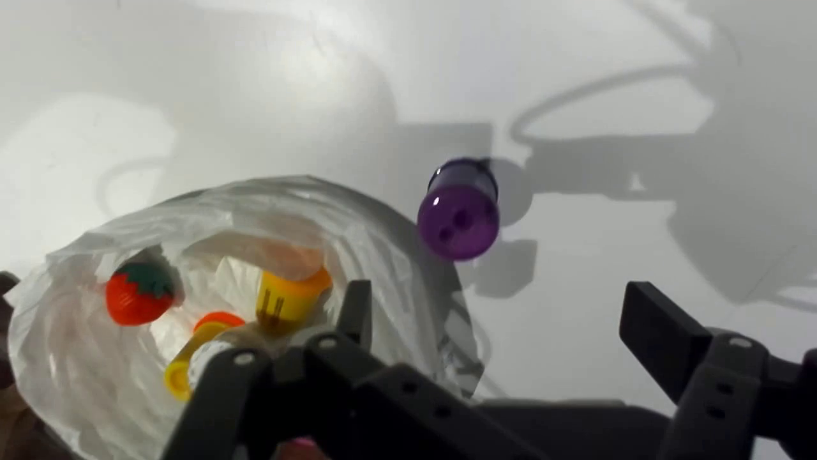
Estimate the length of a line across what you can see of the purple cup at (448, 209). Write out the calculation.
Physical size: about 4.2 cm
Edges: (419, 209), (498, 209)
Apparent size = 498 - 419 = 79 px
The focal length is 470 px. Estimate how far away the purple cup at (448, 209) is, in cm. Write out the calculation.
Depth = focal length * physical size / apparent size = 470 * 4.2 / 79 = 25.0 cm
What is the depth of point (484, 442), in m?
0.075
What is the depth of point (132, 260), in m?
0.347
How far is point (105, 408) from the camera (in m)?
0.358
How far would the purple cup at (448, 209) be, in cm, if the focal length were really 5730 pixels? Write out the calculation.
Depth = focal length * physical size / apparent size = 5730 * 4.2 / 79 = 304.6 cm
